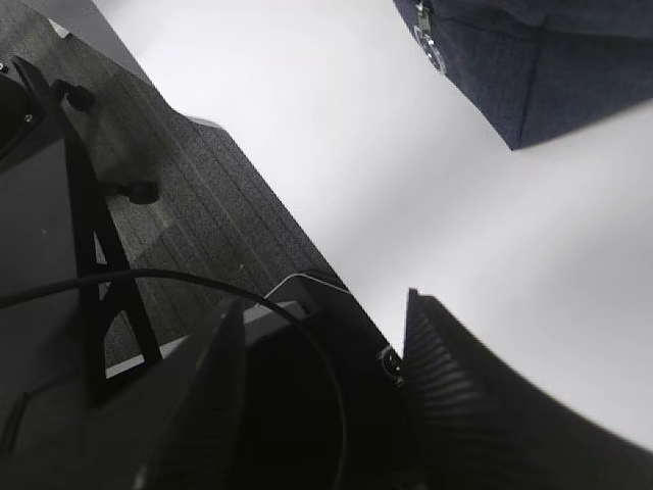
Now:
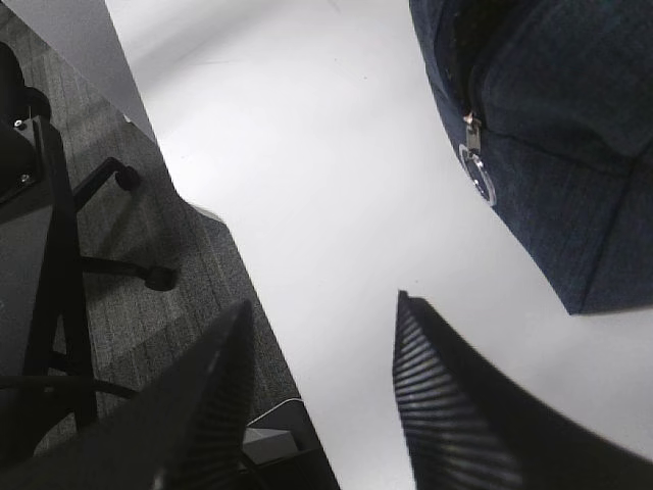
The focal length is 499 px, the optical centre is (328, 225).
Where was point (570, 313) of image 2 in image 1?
[512, 150]
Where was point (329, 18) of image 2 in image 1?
out of view
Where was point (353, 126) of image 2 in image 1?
[316, 19]
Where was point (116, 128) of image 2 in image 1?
[51, 46]
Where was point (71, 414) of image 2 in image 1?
[123, 311]
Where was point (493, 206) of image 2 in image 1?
[444, 74]
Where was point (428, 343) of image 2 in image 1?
on the gripper
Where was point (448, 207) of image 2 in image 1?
[410, 81]
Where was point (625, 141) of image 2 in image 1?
[531, 17]
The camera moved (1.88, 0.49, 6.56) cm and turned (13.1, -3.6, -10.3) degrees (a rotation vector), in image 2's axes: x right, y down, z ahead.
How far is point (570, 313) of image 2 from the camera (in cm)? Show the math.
Same point in image 1: (512, 150)
Lens distortion: small
Without the rotation = (512, 150) rotated by (-13.1, 3.6, 10.3) degrees = (549, 302)
Disparity in x = 549 − 570 = -21 px
Pixels from centre = 549 − 328 = 221 px
Depth = (focal length × move right − pixels from centre × move ahead) / disparity = (499 × 1.88 − 221 × 6.56) / (-21) = (938.12 − 1449.76) / (-21) = -511.64 / (-21) = 24.4 cm
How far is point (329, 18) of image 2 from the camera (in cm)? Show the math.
Same point in image 1: out of view, so can't triangulate
Depth by eye ≈ 41.5 cm
